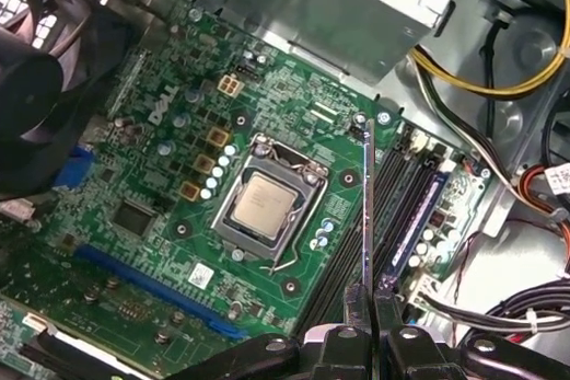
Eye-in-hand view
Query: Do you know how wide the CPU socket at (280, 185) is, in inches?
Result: Around 1.9 in across.
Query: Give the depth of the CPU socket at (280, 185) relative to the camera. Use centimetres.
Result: Looks like 26.2 cm.
